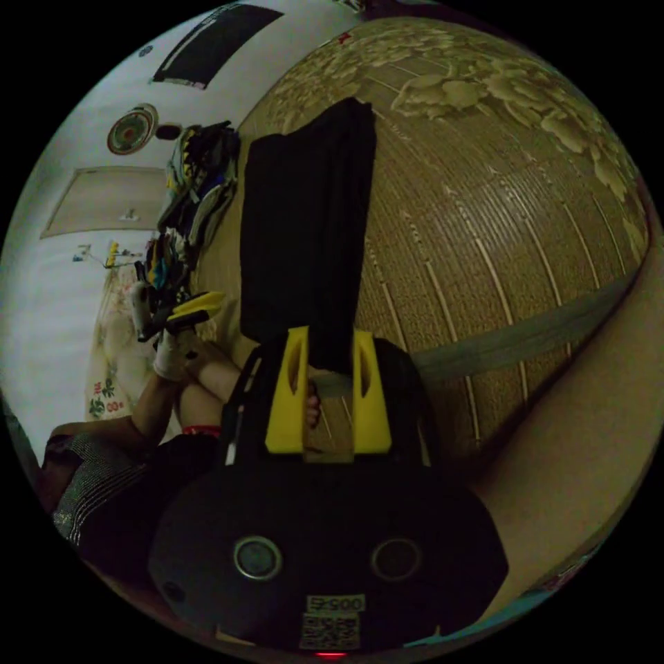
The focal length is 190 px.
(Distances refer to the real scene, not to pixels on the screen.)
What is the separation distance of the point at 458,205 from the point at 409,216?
46 mm

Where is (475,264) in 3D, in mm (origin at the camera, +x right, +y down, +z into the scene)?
(108, -55, 118)

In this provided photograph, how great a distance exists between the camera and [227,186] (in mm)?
398

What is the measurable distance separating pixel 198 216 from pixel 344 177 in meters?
0.515

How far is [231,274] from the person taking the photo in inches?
16.18

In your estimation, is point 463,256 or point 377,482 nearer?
point 377,482

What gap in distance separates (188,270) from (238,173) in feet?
1.824

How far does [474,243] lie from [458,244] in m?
0.014

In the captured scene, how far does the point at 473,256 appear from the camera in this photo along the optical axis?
12.0 cm

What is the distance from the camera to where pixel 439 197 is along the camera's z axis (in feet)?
0.404

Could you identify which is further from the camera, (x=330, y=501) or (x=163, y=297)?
(x=163, y=297)

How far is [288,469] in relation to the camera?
0.047 m

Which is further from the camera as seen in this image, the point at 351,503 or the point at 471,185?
the point at 471,185

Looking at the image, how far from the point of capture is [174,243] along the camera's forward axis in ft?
1.650

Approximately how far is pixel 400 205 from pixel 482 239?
81 millimetres

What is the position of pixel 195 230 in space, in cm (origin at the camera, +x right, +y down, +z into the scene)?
(-44.1, -33.8, 47.4)

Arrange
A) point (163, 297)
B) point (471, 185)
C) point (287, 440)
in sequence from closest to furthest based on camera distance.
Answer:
point (287, 440) < point (471, 185) < point (163, 297)

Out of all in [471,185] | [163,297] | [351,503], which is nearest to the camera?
[351,503]

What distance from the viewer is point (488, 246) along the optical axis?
0.362 ft

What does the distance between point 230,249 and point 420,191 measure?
0.439 metres

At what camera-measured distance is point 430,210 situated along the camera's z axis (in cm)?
13.4

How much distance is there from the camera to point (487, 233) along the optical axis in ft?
0.353

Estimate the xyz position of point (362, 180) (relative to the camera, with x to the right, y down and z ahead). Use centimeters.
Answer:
(3.2, -17.1, 17.1)
